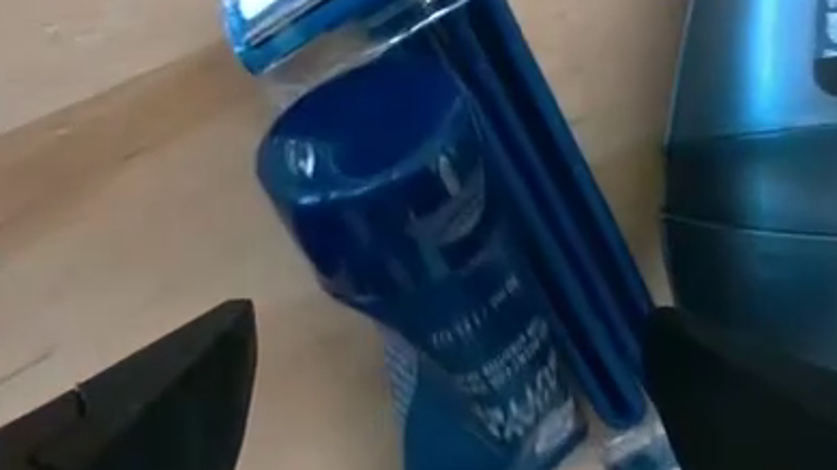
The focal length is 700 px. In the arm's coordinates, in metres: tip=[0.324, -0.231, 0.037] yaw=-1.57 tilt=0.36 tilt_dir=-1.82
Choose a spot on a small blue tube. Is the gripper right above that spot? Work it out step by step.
Small blue tube: at (428, 290)
Spot straight below the gripper: (454, 332)
Error right in the image ≈ -0.010 m
Error up in the image ≈ 0.017 m
Image right, in the arm's axes = (cos(yaw), sin(yaw)) = (cos(-1.57), sin(-1.57)) = (0.001, -1.000)
Image up, in the arm's axes = (-sin(yaw), cos(yaw)) = (1.000, 0.001)
Move = error right · image right + error up · image up = -0.010 · (0.001, -1.000) + 0.017 · (1.000, 0.001) = (0.017, 0.010) m
Goal = tip + move = (0.324, -0.231) + (0.017, 0.010) = (0.341, -0.221) m
Length of the move = √(0.017² + 0.010²) = 0.01972 m
Lined up (within 0.02 m)? 0.01972 < 0.02, so yes
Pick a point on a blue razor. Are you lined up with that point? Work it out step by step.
Blue razor: at (556, 226)
Spot straight below the gripper: (454, 332)
Error right in the image ≈ 0.021 m
Error up in the image ≈ 0.012 m
Image right, in the arm's axes = (cos(yaw), sin(yaw)) = (cos(-1.57), sin(-1.57)) = (0.001, -1.000)
Image up, in the arm's axes = (-sin(yaw), cos(yaw)) = (1.000, 0.001)
Move = error right · image right + error up · image up = 0.021 · (0.001, -1.000) + 0.012 · (1.000, 0.001) = (0.012, -0.021) m
Goal = tip + move = (0.324, -0.231) + (0.012, -0.021) = (0.336, -0.252) m
Length of the move = √(0.012² + (-0.021)²) = 0.024 m
Lined up (within 0.02 m)? 0.024 ≥ 0.02, so no
